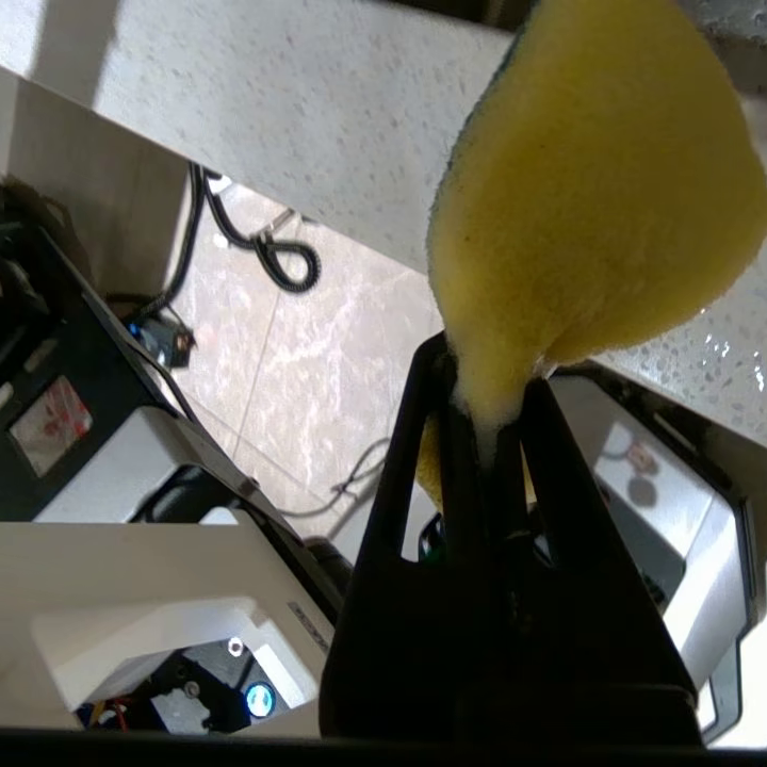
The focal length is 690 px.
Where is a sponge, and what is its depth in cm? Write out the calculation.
Location: (601, 222)
Endpoints: (495, 77), (651, 336)
Span in pixels = sqrt((651 - 495)^2 + (336 - 77)^2) = 302 px
Real span: about 5.5 cm
Depth = focal length * real span / span in pixels = 690 * 5.5 / 302 = 12.6 cm
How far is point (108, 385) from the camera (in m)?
0.47
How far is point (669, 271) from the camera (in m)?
0.13
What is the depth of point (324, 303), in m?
1.48
